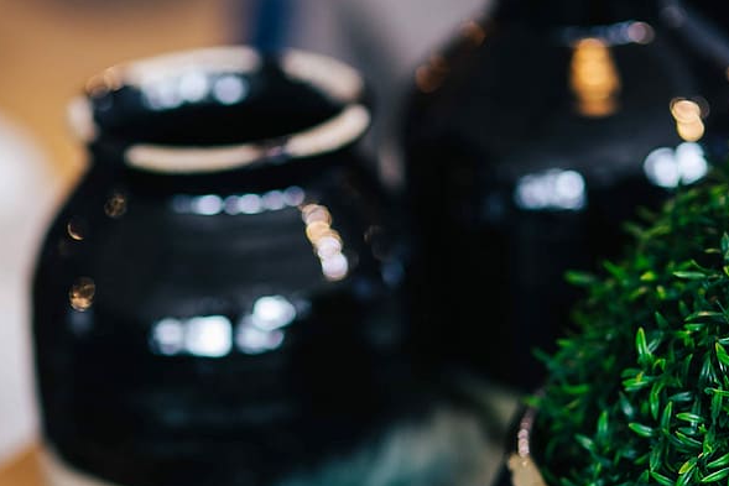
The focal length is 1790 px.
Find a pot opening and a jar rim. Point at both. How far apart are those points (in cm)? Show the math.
Pot opening: at (222, 109), depth ≈ 71.2 cm
Jar rim: at (241, 152), depth ≈ 63.7 cm
Offset in the image plane ≈ 2.9 cm
Depth offset = 71.2 - 63.7 = 7.5 cm
Total distance = √(offset in the image plane² + depth offset²) = √(2.9² + 7.5²) = 8.0 cm
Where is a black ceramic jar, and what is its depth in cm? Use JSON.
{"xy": [208, 299], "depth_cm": 63.4}
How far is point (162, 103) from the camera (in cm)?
70.3
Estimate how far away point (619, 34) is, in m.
0.680
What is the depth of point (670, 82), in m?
0.668
